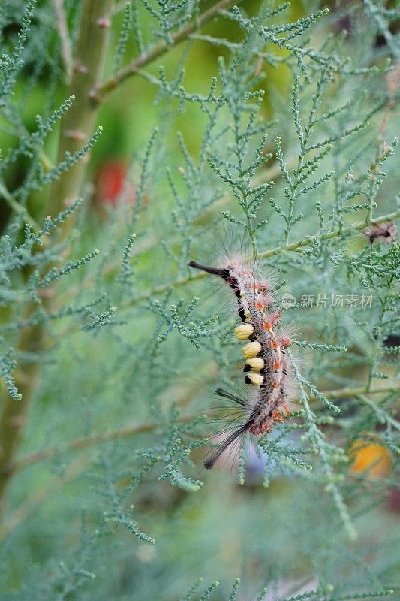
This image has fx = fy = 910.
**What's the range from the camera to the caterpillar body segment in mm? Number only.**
145

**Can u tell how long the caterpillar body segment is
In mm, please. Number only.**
27

